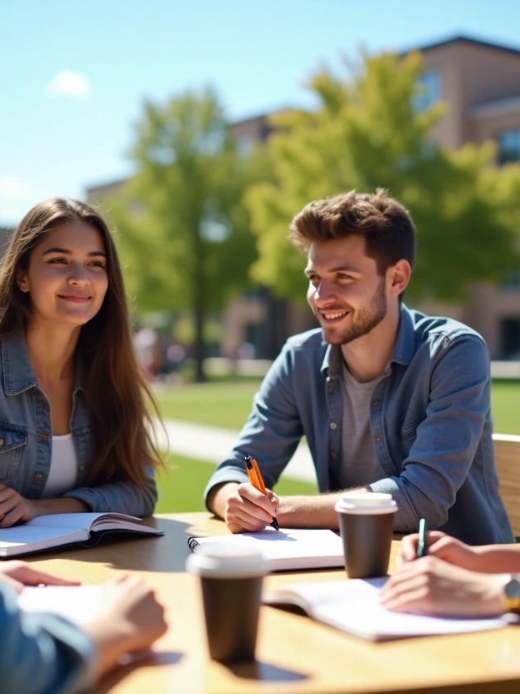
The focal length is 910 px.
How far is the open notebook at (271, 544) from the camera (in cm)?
228.4
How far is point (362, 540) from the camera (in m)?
1.949
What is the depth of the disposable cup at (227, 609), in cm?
143.8
